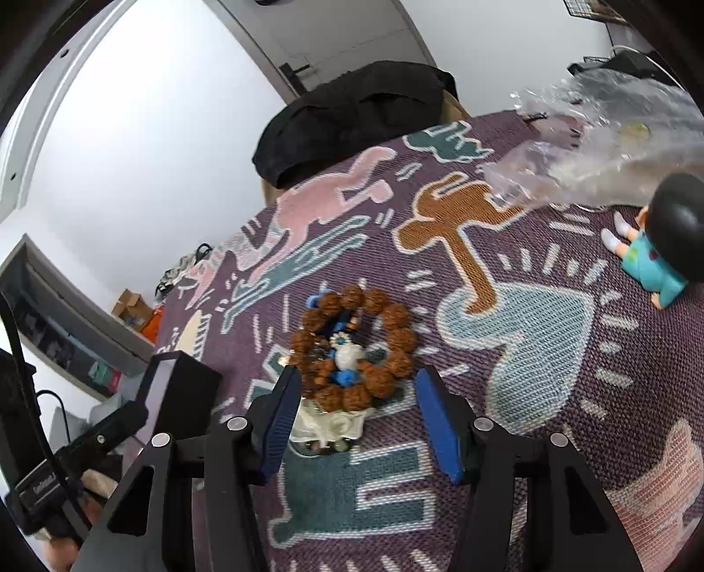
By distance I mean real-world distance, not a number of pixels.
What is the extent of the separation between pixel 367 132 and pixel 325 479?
57.3 cm

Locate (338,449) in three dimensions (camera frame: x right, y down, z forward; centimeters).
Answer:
(-1.1, 9.6, 15.8)

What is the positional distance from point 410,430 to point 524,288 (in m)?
0.12

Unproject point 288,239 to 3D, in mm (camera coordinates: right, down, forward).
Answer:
(-98, -93, 380)

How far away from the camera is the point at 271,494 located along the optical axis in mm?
159

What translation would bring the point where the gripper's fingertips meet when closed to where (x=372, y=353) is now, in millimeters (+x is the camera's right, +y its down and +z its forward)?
(11, 0, 68)

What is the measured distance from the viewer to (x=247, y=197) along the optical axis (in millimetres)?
1556

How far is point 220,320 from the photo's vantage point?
0.35 metres

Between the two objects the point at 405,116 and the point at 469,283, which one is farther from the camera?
the point at 405,116

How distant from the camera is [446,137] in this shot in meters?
0.32

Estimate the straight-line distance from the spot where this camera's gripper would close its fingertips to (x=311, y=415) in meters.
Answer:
0.06

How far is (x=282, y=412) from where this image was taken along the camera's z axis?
0.09 meters

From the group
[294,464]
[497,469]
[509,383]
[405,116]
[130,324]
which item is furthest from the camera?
[130,324]

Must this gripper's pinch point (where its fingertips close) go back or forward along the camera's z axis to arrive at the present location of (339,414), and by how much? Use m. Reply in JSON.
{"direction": "forward", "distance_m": 0.032}

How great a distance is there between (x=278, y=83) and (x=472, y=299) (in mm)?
1576

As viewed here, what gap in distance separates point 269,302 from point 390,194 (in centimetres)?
19.9

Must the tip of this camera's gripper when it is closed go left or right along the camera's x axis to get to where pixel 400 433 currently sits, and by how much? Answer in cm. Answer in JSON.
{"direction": "right", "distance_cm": 2.6}

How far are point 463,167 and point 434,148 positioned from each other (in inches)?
2.90

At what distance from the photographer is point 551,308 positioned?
5.66 inches

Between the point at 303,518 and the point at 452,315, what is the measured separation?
17.7 cm

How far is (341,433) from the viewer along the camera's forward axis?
152mm

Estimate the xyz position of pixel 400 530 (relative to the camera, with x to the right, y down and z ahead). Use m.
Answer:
(0.024, 0.125, 0.108)

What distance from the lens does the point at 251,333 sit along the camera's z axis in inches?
11.30

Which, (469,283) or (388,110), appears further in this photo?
(388,110)

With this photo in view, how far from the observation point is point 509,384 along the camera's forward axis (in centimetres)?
13.4

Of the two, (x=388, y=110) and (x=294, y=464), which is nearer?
(x=294, y=464)

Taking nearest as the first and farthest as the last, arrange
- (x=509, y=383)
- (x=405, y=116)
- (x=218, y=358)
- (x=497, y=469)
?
(x=497, y=469) → (x=509, y=383) → (x=218, y=358) → (x=405, y=116)
